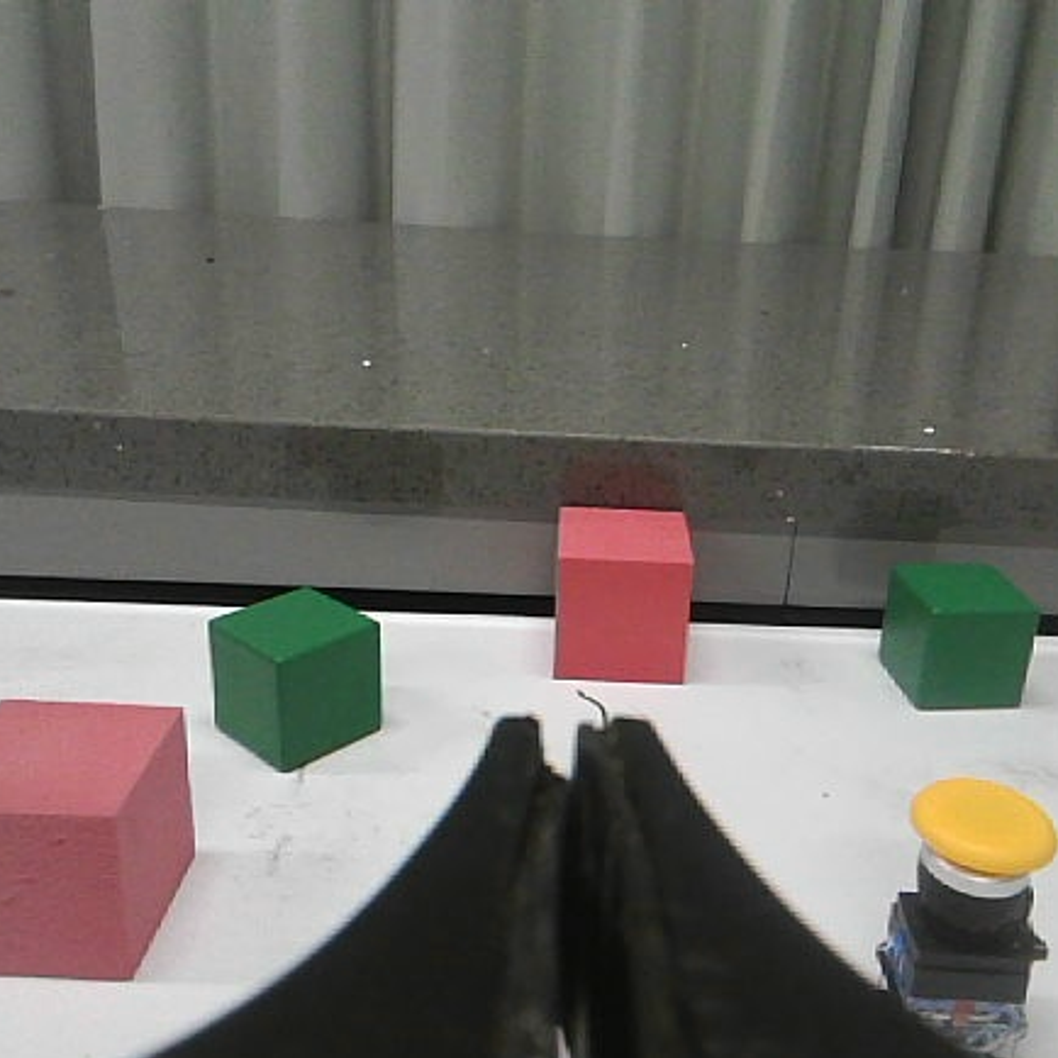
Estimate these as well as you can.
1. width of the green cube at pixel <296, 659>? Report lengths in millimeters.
63
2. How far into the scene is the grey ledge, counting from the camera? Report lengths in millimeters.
606
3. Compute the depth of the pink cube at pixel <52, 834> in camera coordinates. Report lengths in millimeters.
337
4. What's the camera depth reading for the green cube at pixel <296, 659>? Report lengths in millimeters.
447
